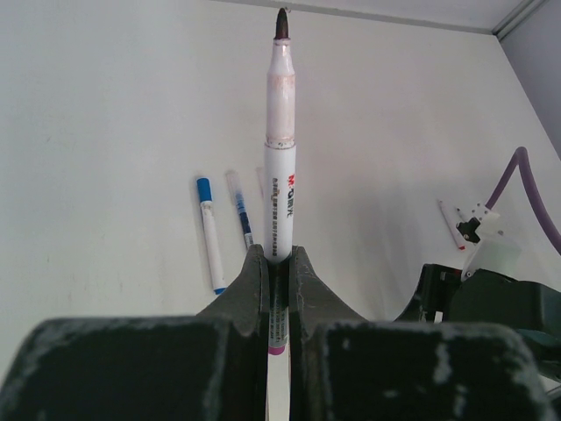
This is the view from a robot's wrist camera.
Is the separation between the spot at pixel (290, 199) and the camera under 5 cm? No
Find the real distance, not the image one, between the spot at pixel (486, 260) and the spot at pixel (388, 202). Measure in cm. The segment joining the spot at pixel (486, 260) and the spot at pixel (388, 202) has a length of 19.5 cm.
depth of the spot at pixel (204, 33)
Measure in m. Looking through the camera, the spot at pixel (204, 33) is about 0.527 m away.
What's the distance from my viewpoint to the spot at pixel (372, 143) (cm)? The range from the camera to the spot at pixel (372, 143) is 55.7 cm.
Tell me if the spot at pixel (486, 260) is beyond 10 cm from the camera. Yes
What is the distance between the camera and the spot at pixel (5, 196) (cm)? The spot at pixel (5, 196) sits 36.2 cm from the camera.
